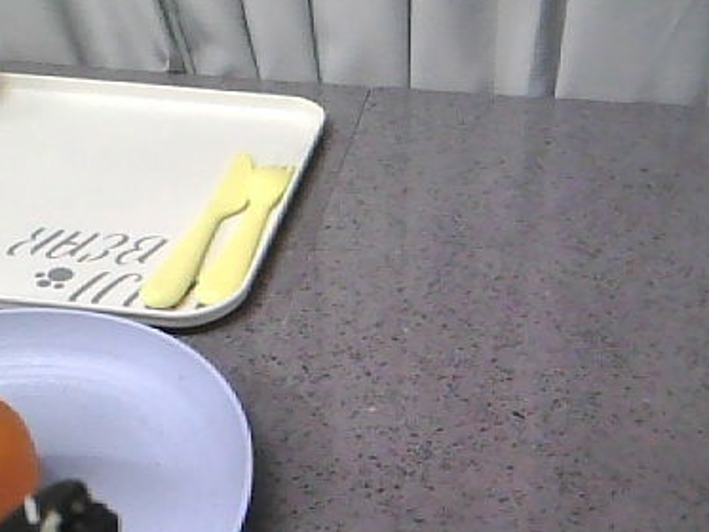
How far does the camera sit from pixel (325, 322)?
19.2 inches

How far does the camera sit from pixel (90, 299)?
19.8 inches

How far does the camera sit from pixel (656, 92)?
27.8 inches

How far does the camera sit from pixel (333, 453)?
16.2 inches

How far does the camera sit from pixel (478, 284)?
20.2 inches

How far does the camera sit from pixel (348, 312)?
19.5 inches

